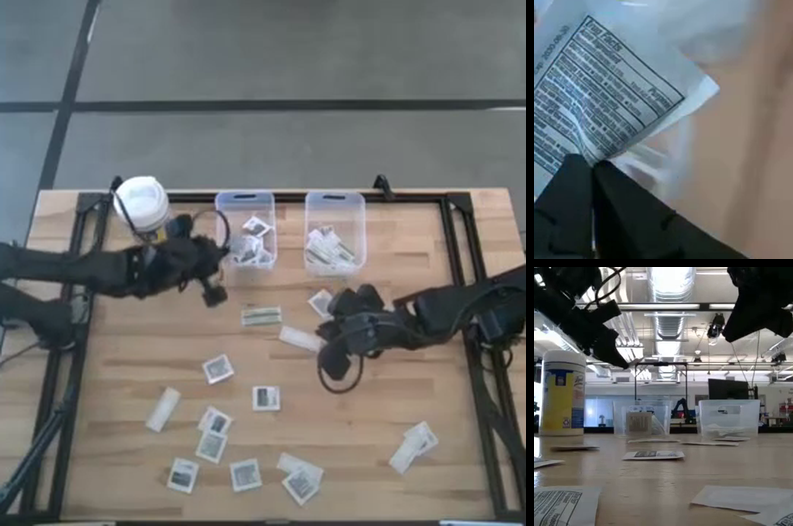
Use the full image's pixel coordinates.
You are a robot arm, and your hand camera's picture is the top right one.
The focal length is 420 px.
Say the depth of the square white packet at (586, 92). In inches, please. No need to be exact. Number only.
4

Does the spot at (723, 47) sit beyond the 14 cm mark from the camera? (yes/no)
Yes

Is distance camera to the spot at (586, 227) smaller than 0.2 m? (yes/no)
Yes

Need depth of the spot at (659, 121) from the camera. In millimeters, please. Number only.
109

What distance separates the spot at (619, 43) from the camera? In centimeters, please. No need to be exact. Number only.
11

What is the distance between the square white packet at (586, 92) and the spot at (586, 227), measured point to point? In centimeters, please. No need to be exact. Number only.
5

